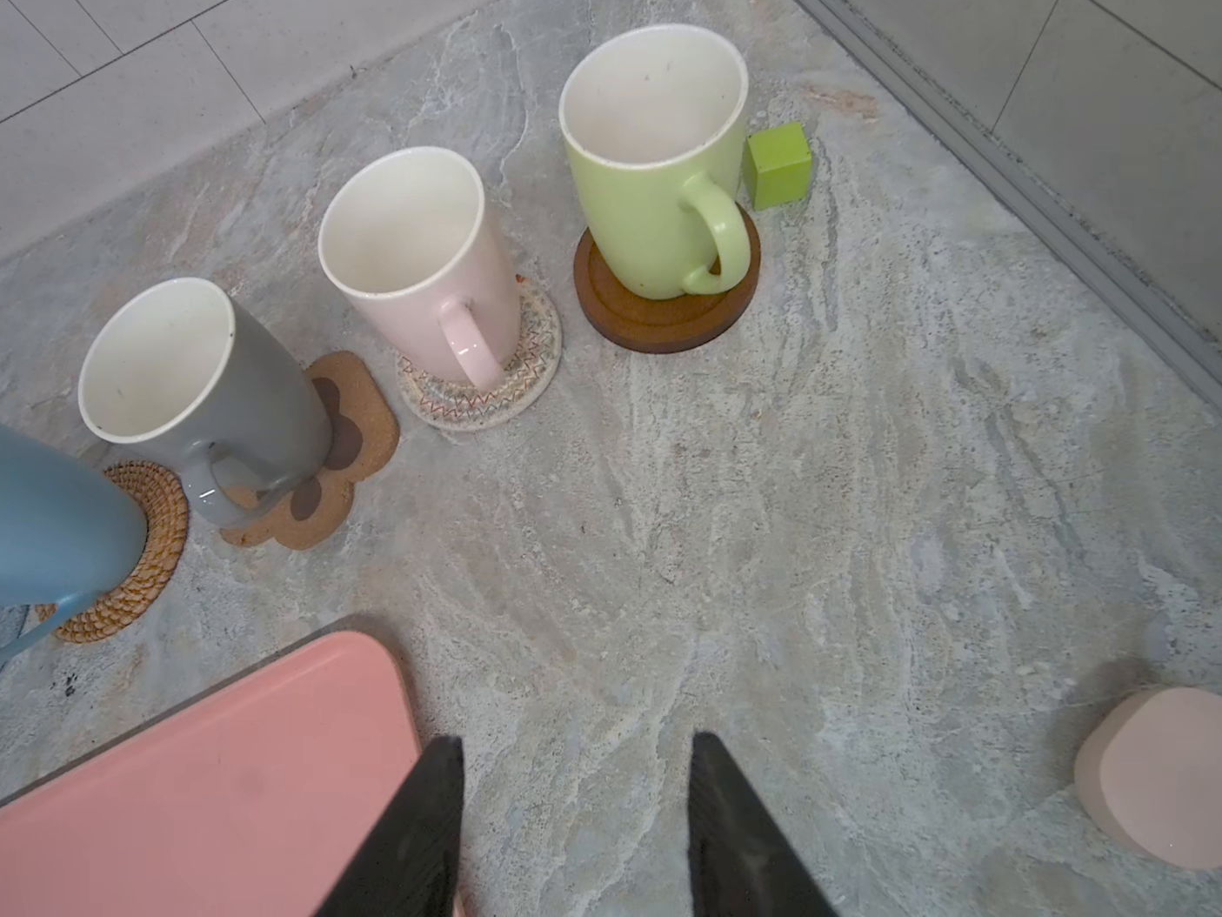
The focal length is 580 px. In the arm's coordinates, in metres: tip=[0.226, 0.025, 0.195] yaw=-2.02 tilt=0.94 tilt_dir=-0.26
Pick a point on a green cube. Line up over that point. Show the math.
Green cube: pixel (779, 153)
Where the gripper would land: (673, 747)
Error right in the picture ≈ 0.083 m
Error up in the picture ≈ 0.282 m
Picture right, in the arm's axes = (cos(yaw), sin(yaw)) = (cos(-2.02), sin(-2.02)) = (-0.434, -0.901)
Picture up, in the arm's axes = (-sin(yaw), cos(yaw)) = (0.901, -0.434)
Move = error right × picture right + error up × picture up = 0.083 × (-0.434, -0.901) + 0.282 × (0.901, -0.434) = (0.218, -0.197) m
Target = tip + move = (0.226, 0.025) + (0.218, -0.197) = (0.444, -0.172) m
Distance to move = √(0.218² + (-0.197)²) = 0.294 m
Lined up already (within 0.02 m)? 0.294 ≥ 0.02, so no
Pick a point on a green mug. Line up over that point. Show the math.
Green mug: pixel (652, 110)
Where the gripper would land: (673, 747)
Error right in the picture ≈ 0.016 m (measured in the arm's xy plane; from this camera angle, the point appears left of the landing spot)
Error up in the picture ≈ 0.271 m
Picture right, in the arm's axes = (cos(yaw), sin(yaw)) = (cos(-2.02), sin(-2.02)) = (-0.434, -0.901)
Picture up, in the arm's axes = (-sin(yaw), cos(yaw)) = (0.901, -0.434)
Move = error right × picture right + error up × picture up = 0.016 × (-0.434, -0.901) + 0.271 × (0.901, -0.434) = (0.237, -0.132) m
Target = tip + move = (0.226, 0.025) + (0.237, -0.132) = (0.463, -0.107) m
Distance to move = √(0.237² + (-0.132)²) = 0.271 m
Lined up already (within 0.02 m)? 0.271 ≥ 0.02, so no
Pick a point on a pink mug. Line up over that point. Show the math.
Pink mug: pixel (414, 258)
Where the gripper would land: (673, 747)
Error right in the picture ≈ -0.117 m
Error up in the picture ≈ 0.218 m
Picture right, in the arm's axes = (cos(yaw), sin(yaw)) = (cos(-2.02), sin(-2.02)) = (-0.434, -0.901)
Picture up, in the arm's axes = (-sin(yaw), cos(yaw)) = (0.901, -0.434)
Move = error right × picture right + error up × picture up = -0.117 × (-0.434, -0.901) + 0.218 × (0.901, -0.434) = (0.247, 0.011) m
Target = tip + move = (0.226, 0.025) + (0.247, 0.011) = (0.473, 0.036) m
Distance to move = √(0.247² + 0.011²) = 0.247 m
Lined up already (within 0.02 m)? 0.247 ≥ 0.02, so no
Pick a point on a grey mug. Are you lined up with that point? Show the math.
Grey mug: pixel (205, 422)
Where the gripper would land: (673, 747)
Error right in the picture ≈ -0.188 m
Error up in the picture ≈ 0.118 m
Picture right, in the arm's axes = (cos(yaw), sin(yaw)) = (cos(-2.02), sin(-2.02)) = (-0.434, -0.901)
Picture up, in the arm's axes = (-sin(yaw), cos(yaw)) = (0.901, -0.434)
Move = error right × picture right + error up × picture up = -0.188 × (-0.434, -0.901) + 0.118 × (0.901, -0.434) = (0.188, 0.118) m
Target = tip + move = (0.226, 0.025) + (0.188, 0.118) = (0.414, 0.143) m
Distance to move = √(0.188² + 0.118²) = 0.222 m
Lined up (within 0.02 m)? 0.222 ≥ 0.02, so no
